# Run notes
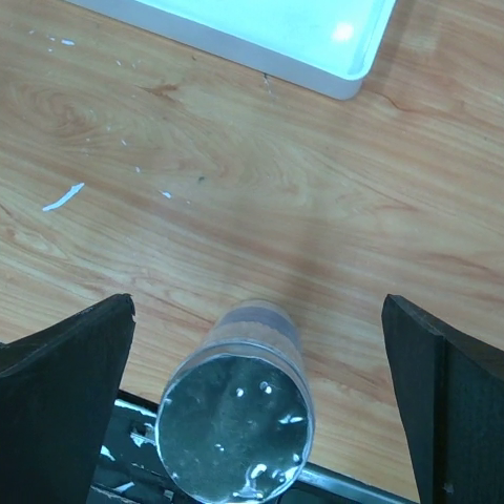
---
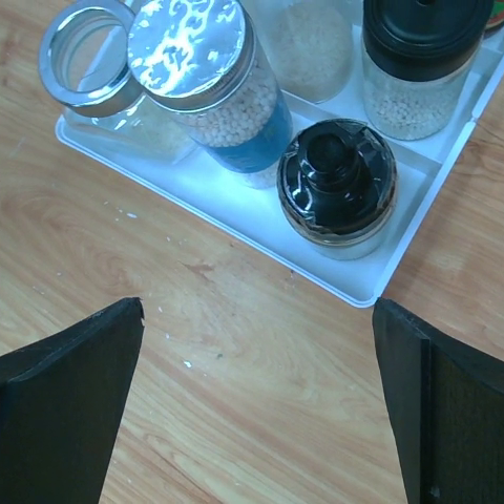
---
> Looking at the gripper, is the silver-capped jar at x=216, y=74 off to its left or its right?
Left
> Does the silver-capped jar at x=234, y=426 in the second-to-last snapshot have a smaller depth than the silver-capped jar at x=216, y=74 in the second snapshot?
Yes
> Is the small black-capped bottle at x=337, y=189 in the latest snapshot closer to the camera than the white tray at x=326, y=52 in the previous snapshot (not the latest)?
Yes
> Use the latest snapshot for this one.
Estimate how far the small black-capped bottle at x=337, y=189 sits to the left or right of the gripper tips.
0.034 m right
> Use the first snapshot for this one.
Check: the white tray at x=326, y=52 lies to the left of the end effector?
No
